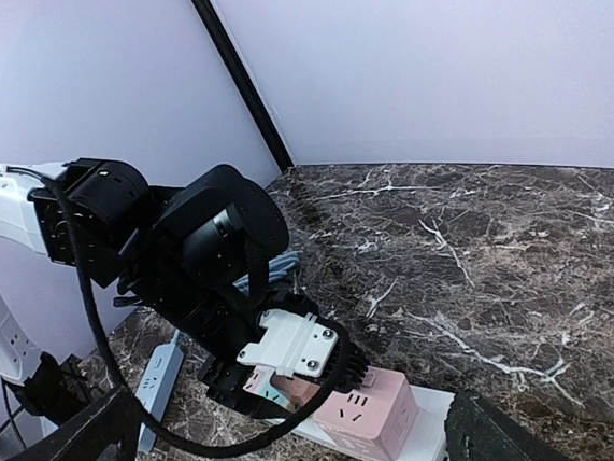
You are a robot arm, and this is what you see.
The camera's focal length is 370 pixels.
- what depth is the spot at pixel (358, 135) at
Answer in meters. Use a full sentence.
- The depth of the spot at pixel (358, 135) is 0.791 meters.
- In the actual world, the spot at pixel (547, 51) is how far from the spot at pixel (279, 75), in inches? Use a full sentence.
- Taking depth into account, the spot at pixel (547, 51) and the spot at pixel (279, 75) are 23.1 inches apart.
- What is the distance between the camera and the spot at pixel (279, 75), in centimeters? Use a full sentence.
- The spot at pixel (279, 75) appears at a camera distance of 81.7 centimeters.
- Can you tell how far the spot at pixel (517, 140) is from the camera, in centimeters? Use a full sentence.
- The camera sees the spot at pixel (517, 140) at a depth of 55.4 centimeters.
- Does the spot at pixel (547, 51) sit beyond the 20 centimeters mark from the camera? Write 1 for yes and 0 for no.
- 1
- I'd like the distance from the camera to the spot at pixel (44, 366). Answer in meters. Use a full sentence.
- The spot at pixel (44, 366) has a depth from the camera of 0.413 meters.
